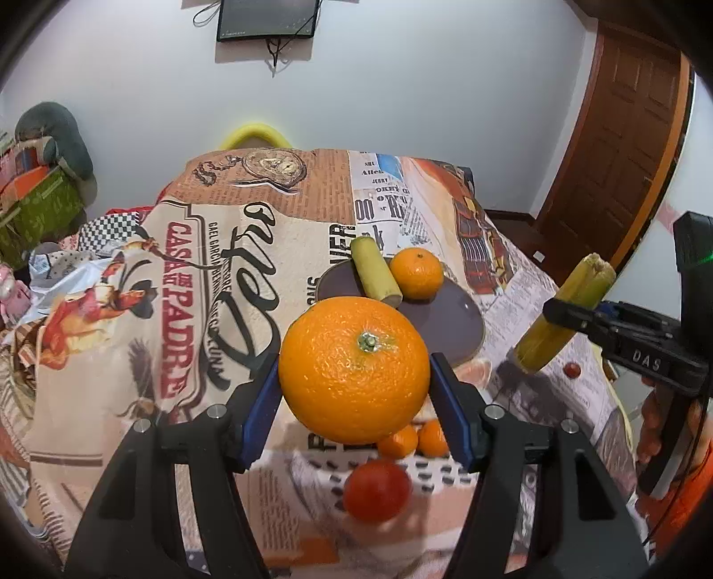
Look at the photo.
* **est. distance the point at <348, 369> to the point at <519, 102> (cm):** 190.0
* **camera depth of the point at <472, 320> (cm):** 29.6
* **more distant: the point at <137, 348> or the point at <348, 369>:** point at <137, 348>
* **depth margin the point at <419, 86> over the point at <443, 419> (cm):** 95.9
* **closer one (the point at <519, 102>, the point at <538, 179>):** point at <519, 102>
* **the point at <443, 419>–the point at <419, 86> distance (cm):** 143.3
